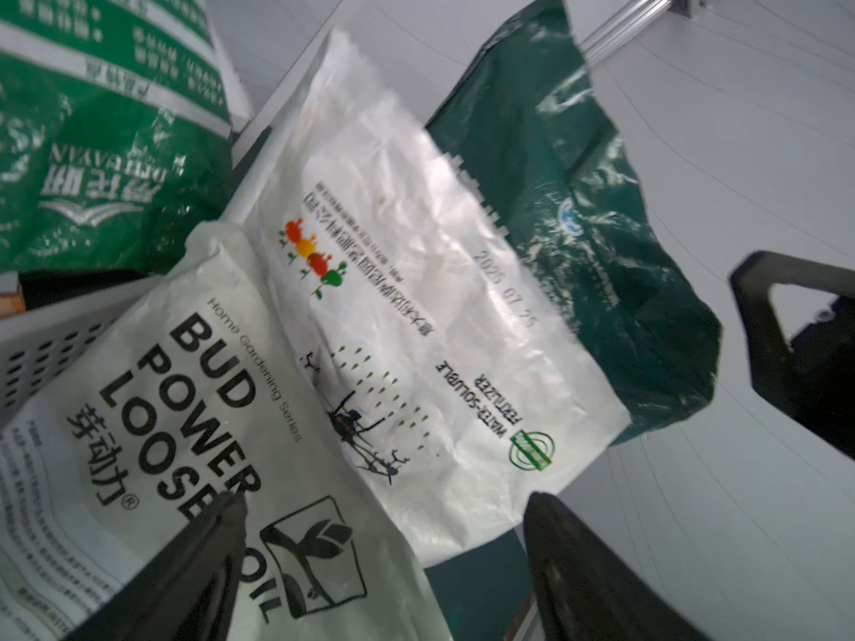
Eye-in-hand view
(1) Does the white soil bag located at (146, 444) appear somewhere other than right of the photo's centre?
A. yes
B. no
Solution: A. yes
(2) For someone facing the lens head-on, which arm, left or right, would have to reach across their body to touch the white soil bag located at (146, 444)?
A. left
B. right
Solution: A. left
